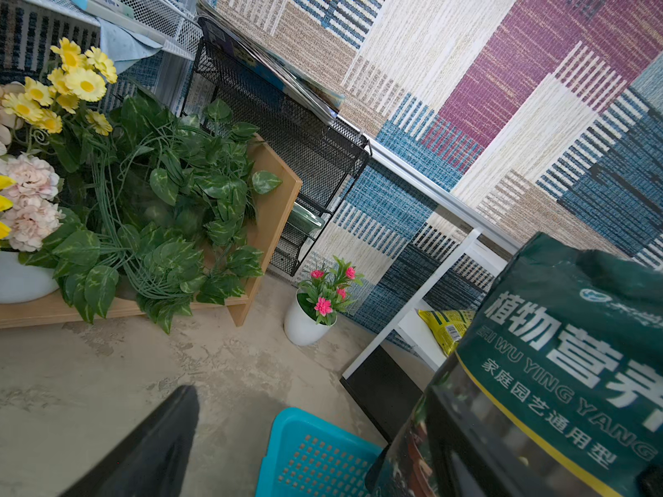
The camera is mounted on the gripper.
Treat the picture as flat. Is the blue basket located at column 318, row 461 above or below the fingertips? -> below
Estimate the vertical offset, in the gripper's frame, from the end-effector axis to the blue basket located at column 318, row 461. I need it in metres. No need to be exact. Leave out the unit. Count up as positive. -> -0.30
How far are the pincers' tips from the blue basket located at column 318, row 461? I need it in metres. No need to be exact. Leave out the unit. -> 0.33
